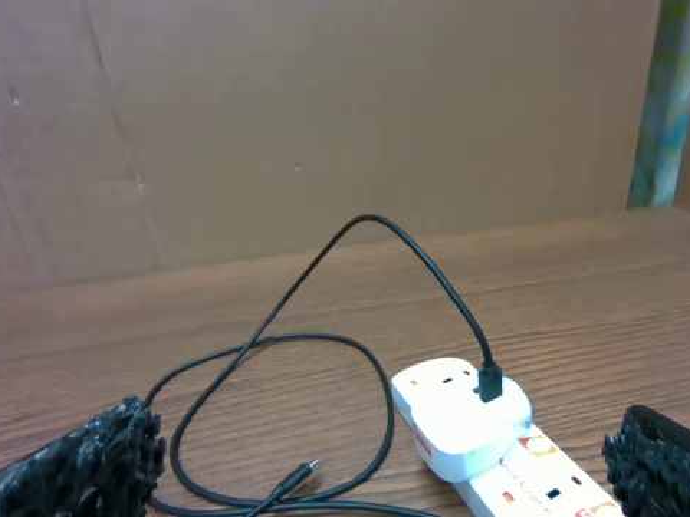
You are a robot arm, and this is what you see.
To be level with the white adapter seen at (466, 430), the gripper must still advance 12.7 centimeters.
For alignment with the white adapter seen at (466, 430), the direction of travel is right.
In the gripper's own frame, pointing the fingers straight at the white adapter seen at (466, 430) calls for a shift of 4.0 centimeters to the right and 12.7 centimeters down.
